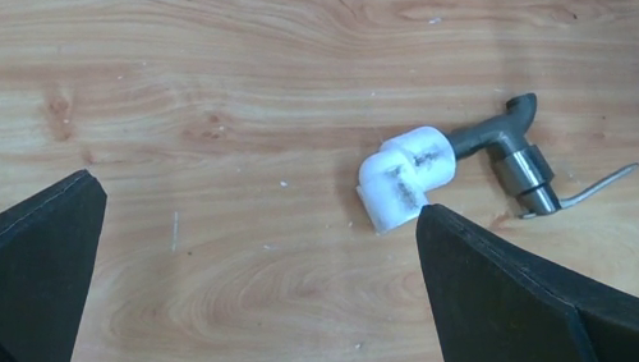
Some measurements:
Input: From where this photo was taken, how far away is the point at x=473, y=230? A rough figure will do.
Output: Its depth is about 12 centimeters.
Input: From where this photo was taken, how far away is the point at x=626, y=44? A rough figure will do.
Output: Its depth is about 45 centimeters.
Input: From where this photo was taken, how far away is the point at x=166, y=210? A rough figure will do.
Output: Its depth is about 31 centimeters.
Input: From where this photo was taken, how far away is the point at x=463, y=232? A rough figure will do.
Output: Its depth is about 12 centimeters.
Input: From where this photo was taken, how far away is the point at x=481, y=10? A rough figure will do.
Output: Its depth is about 42 centimeters.
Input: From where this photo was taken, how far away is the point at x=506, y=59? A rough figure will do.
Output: Its depth is about 41 centimeters.
